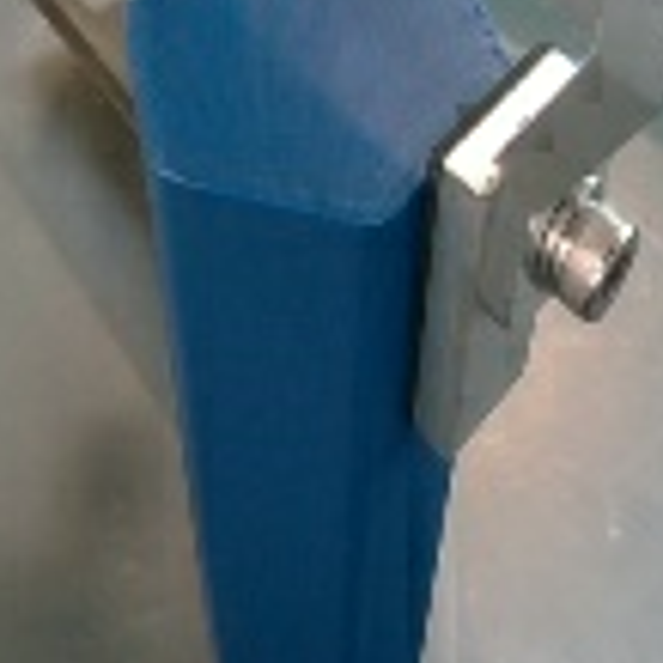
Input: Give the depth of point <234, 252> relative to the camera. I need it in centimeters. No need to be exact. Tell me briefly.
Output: The depth of point <234, 252> is 12 centimeters.
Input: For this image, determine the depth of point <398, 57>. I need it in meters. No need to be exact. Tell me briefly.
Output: Measured from the camera, point <398, 57> is 0.13 meters away.
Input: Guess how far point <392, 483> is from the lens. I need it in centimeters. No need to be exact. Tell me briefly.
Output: Point <392, 483> has a depth from the camera of 15 centimeters.
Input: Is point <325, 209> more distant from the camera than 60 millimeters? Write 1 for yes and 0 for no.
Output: 1
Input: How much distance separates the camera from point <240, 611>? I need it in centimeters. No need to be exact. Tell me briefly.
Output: Measured from the camera, point <240, 611> is 16 centimeters away.
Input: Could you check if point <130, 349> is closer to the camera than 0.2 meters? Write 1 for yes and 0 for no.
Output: 0
